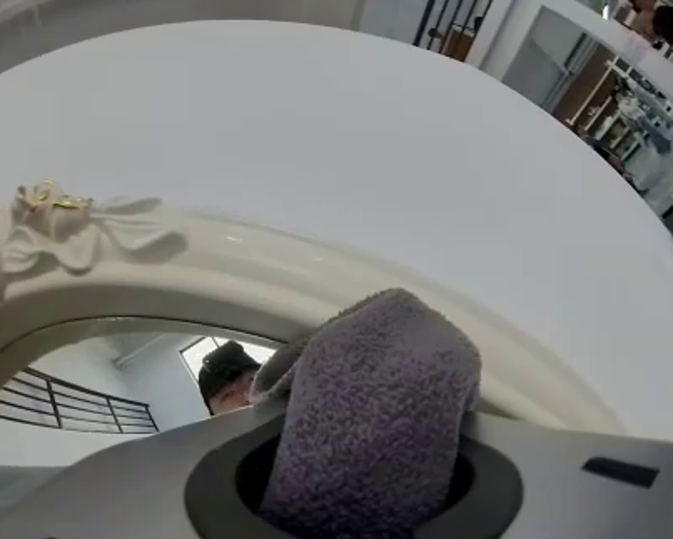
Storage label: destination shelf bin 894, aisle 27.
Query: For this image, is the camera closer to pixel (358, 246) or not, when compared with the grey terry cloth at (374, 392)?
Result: no
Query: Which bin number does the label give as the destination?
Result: Bin 894
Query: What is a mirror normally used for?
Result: A mirror is normally used for seeing your own reflection.
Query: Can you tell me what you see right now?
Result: I see a fuzzy greyish-purple cloth held by my gripper against an ornate cream-framed mirror, which reflects a person in a dark cap and a black railing.
